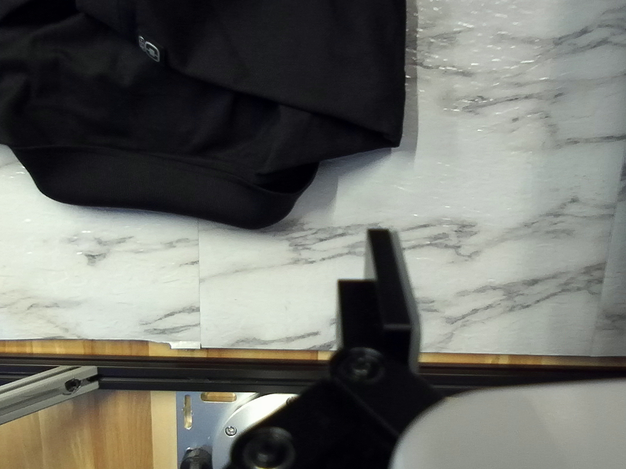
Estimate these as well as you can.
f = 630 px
> For this image, determine the depth of the point at x=600, y=234. Round it.
0.47 m
> Camera-to-point at x=567, y=225 range? Round it.
0.46 m
> How much distance lies between the point at x=49, y=278 and the point at x=110, y=352, point to point? Round it.
0.07 m
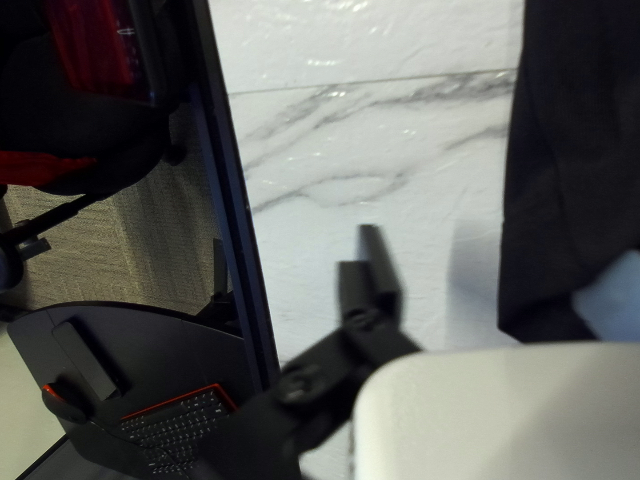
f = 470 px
> For this image, determine the depth of the point at x=294, y=323. Round it.
0.25 m
> Camera-to-point at x=165, y=348 range? Round it.
0.63 m
> How much distance lies between the keyboard at x=177, y=431 and the point at x=51, y=246, point to point? Round it.
1.42 m
